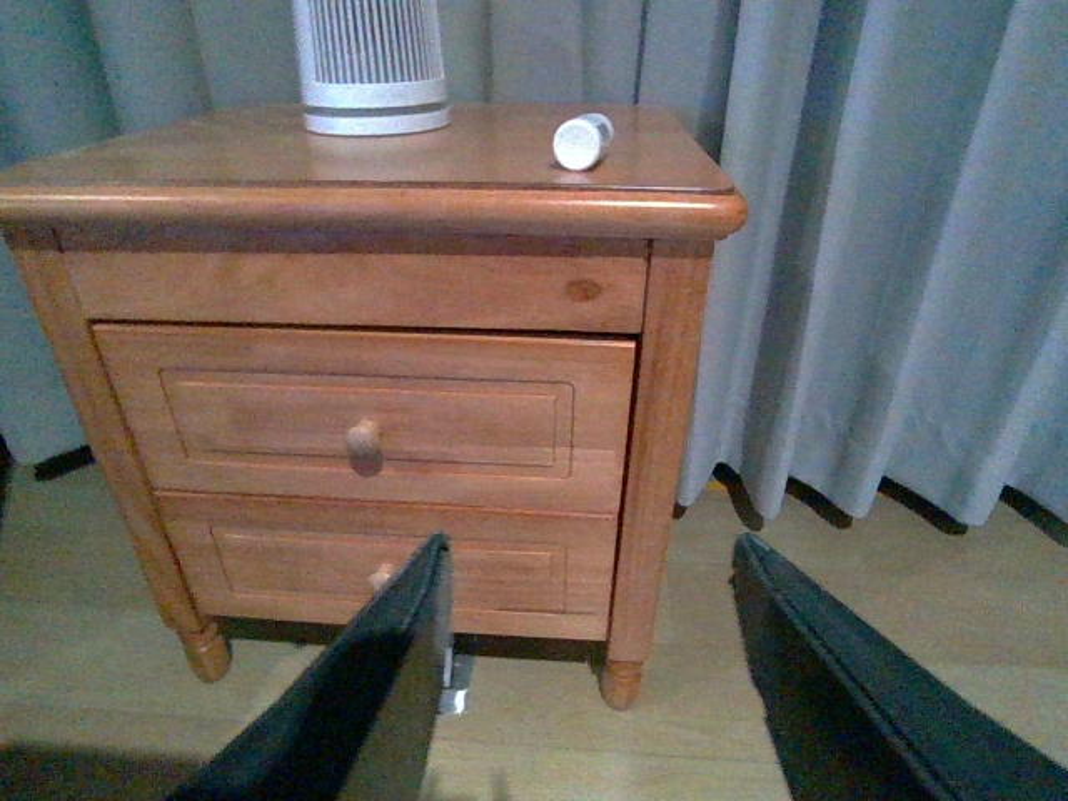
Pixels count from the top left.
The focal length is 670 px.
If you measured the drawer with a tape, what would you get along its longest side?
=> 0.382 m
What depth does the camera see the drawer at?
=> 0.490 m
